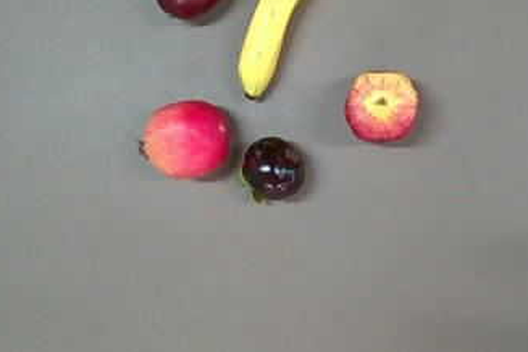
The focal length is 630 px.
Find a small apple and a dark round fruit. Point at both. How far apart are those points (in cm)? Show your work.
Small apple: pixel (383, 102), depth ≈ 56.0 cm
Dark round fruit: pixel (272, 167), depth ≈ 58.4 cm
Gap across the image ≈ 11.6 cm
Depth gap = 58.4 − 56.0 = 2.4 cm
Distance = √(gap across the image² + depth gap²) = √(11.6² + 2.4²) = 11.8 cm
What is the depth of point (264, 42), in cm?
58.6
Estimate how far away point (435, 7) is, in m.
0.609
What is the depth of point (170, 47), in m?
0.628
